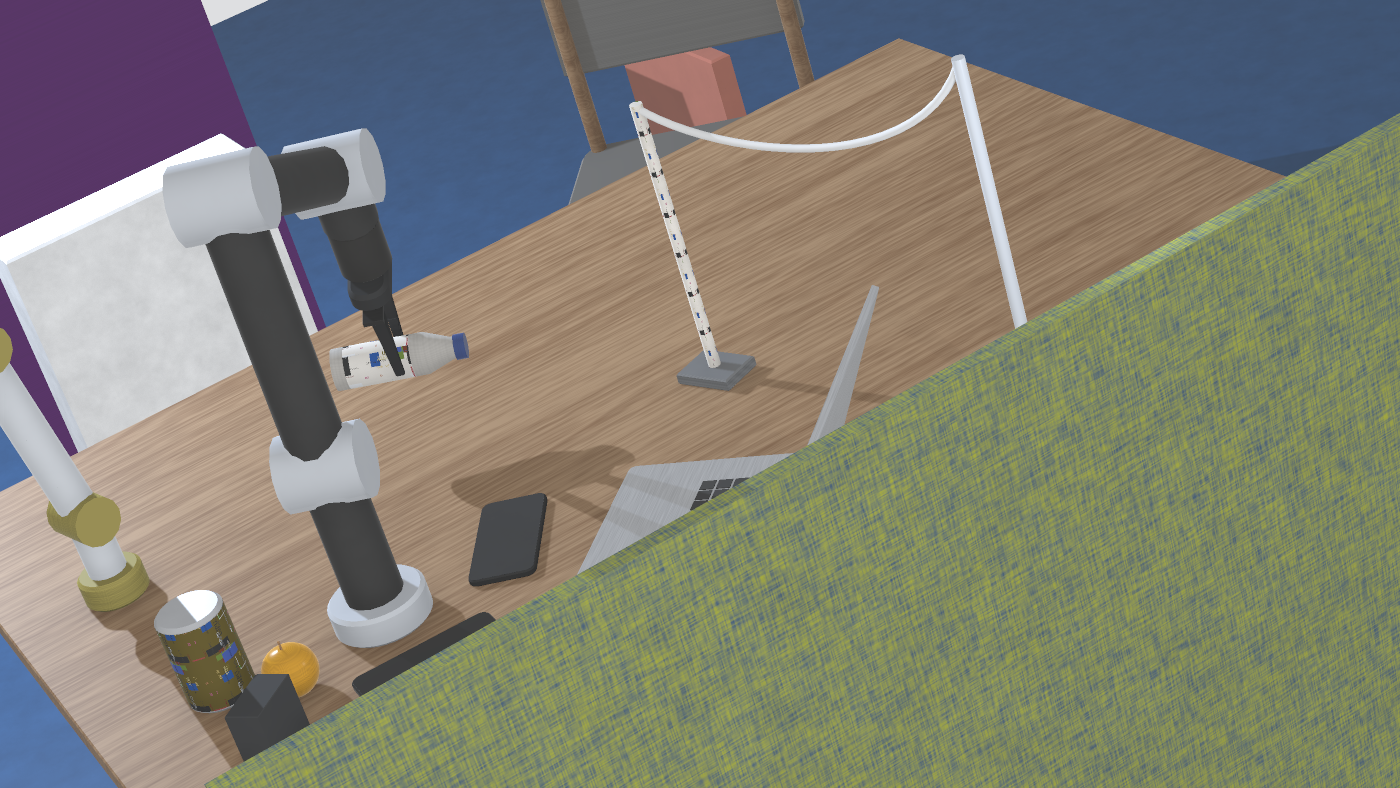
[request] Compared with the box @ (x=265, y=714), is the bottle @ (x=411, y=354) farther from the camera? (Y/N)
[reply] Y
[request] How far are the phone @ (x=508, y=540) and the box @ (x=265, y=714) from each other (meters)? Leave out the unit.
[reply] 0.38
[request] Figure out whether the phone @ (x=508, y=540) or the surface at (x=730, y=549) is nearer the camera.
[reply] surface at (x=730, y=549)
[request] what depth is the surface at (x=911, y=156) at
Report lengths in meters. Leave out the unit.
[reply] 3.48
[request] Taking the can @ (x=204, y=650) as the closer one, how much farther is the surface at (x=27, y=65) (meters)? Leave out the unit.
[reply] 1.66
